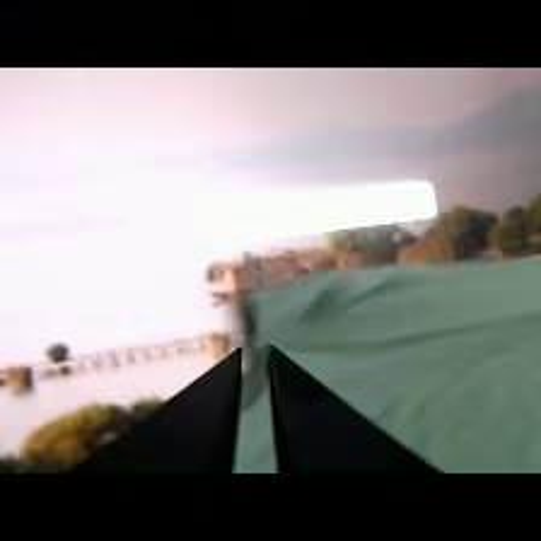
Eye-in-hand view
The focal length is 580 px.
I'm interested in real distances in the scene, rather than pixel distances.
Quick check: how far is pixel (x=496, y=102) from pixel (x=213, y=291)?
27 cm
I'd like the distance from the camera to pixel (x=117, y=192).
The depth is 38 cm.
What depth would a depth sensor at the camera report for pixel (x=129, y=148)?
Roughly 38 cm from the viewpoint.
